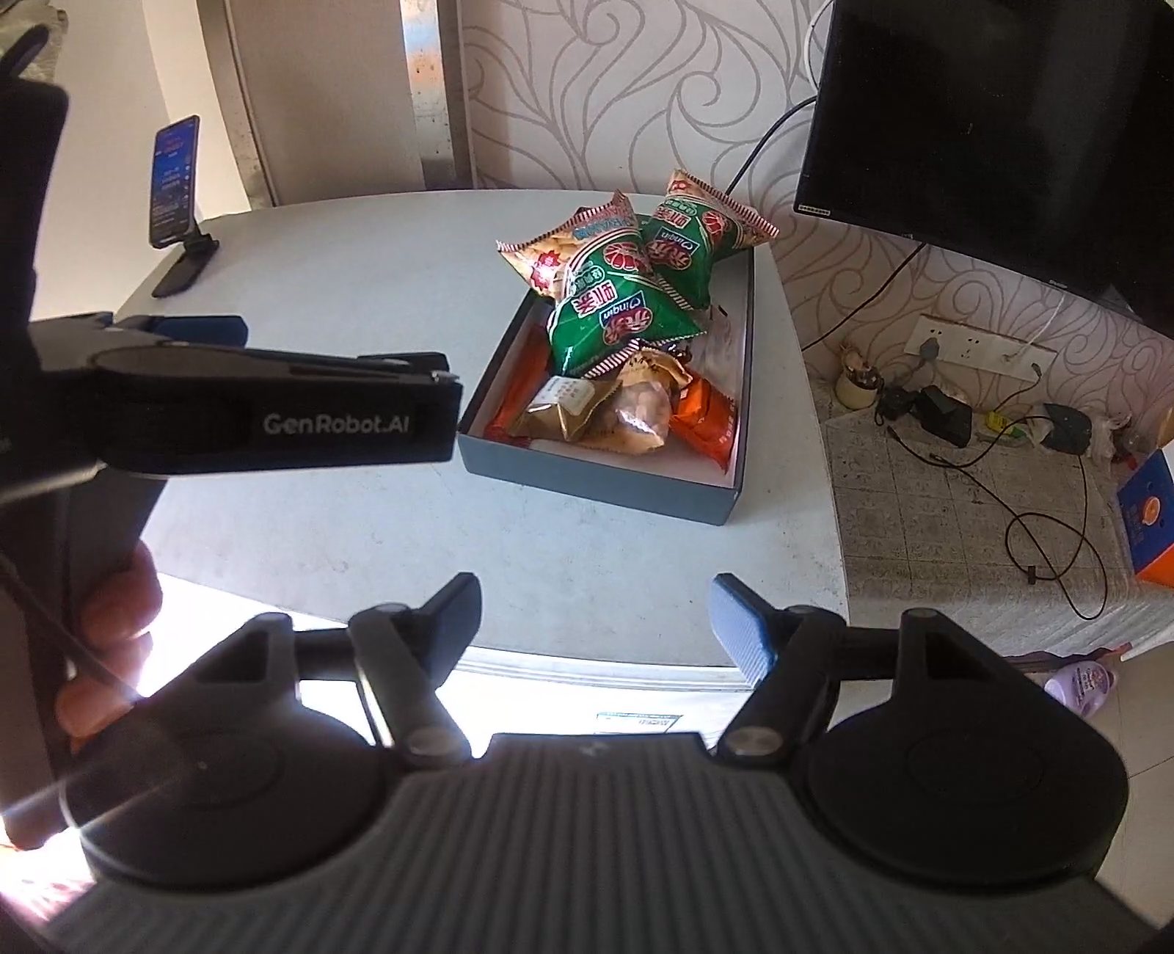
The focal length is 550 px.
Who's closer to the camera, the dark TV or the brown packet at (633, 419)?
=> brown packet
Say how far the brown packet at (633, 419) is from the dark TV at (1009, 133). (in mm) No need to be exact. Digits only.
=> 627
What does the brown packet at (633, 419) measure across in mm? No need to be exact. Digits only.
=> 42
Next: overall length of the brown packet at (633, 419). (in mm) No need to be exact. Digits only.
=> 72
